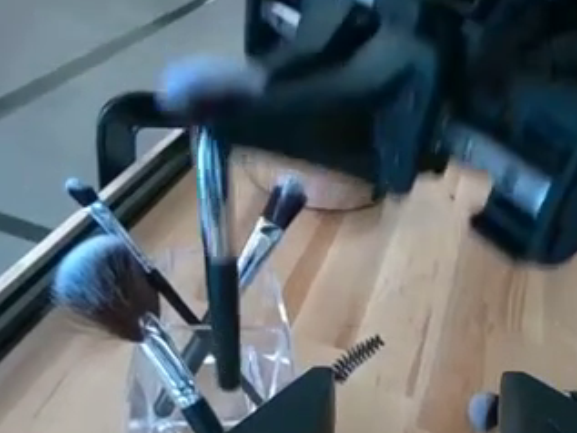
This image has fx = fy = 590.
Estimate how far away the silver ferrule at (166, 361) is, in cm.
26.4
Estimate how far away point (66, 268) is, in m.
0.23
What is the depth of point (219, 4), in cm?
334.9
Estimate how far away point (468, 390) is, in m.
0.40
